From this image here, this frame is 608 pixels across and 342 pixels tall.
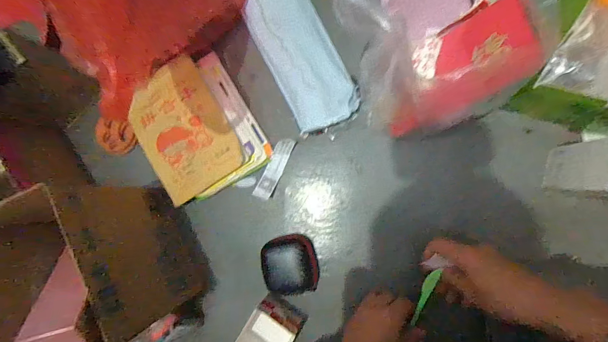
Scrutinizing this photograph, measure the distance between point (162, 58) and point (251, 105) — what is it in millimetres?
144

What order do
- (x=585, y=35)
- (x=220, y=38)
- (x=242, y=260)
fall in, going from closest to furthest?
(x=585, y=35)
(x=220, y=38)
(x=242, y=260)

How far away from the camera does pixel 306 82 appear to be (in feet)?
1.39

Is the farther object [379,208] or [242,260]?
[242,260]

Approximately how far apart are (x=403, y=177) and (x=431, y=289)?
0.464 feet

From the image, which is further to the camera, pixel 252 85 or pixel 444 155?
pixel 252 85

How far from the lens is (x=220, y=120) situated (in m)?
0.45

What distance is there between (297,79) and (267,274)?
0.893 feet

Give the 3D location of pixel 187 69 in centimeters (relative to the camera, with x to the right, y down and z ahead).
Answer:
(-17.3, -15.1, 45.6)

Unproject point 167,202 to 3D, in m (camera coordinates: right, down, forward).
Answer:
(-0.198, 0.045, 0.447)

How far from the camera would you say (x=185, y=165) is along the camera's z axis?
445 millimetres

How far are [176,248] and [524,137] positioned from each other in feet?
1.58

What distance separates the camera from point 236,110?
453mm

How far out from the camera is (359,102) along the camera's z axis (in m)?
0.42

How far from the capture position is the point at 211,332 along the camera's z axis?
1.509ft

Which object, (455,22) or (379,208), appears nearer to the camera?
(455,22)

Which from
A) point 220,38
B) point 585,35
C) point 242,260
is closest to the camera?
point 585,35

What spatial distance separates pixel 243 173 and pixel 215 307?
20.9 centimetres

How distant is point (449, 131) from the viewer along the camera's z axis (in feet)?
1.33

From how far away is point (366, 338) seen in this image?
35.6 centimetres

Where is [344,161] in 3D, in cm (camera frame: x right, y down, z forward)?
(5.7, -1.3, 43.5)

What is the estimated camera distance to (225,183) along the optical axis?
17.58 inches

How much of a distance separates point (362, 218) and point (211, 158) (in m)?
0.23
